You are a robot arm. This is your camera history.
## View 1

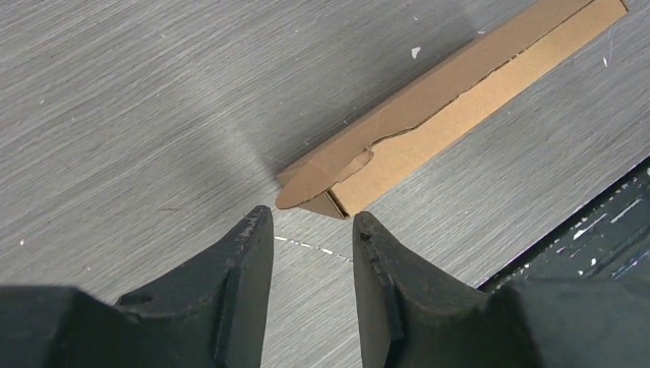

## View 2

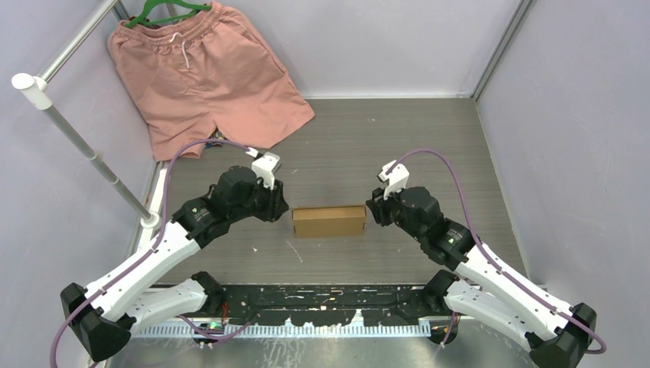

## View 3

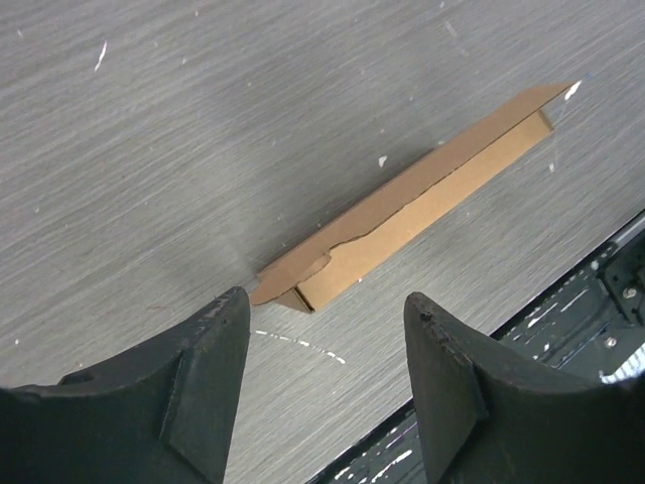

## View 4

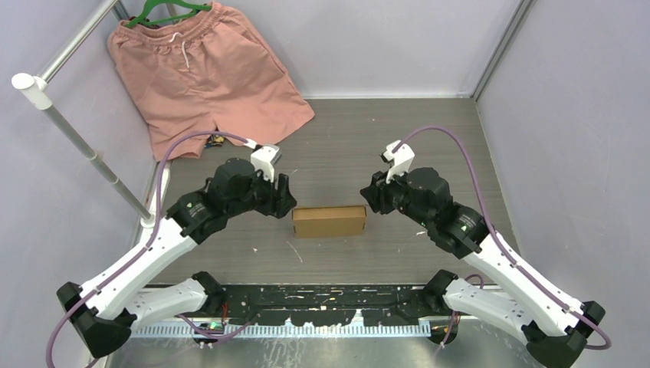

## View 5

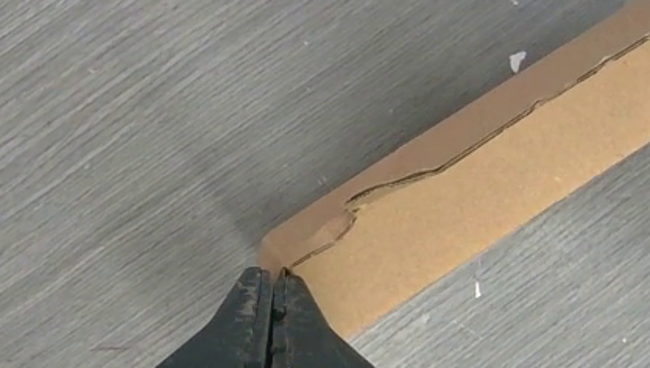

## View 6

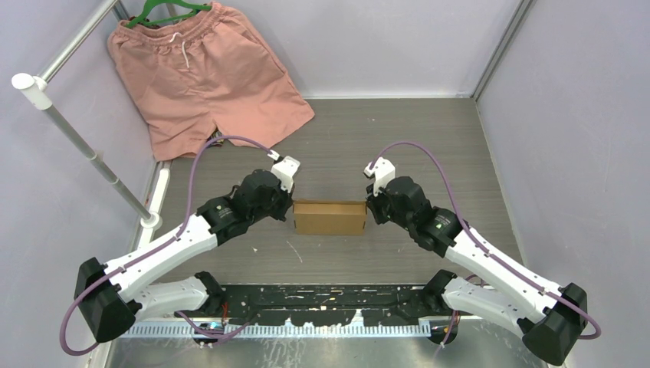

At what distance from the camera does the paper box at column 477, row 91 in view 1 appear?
Maybe 212 millimeters.
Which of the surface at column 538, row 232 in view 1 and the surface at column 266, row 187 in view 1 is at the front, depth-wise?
The surface at column 266, row 187 in view 1, it seems.
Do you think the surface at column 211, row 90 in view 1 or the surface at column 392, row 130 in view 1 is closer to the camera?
The surface at column 392, row 130 in view 1, I think.
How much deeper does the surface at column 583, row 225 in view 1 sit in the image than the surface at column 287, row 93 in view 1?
61 millimeters behind.
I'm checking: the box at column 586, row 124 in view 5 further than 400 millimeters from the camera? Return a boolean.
False
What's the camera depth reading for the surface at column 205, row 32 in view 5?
Its depth is about 303 millimeters.
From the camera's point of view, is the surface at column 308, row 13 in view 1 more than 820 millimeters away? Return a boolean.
False
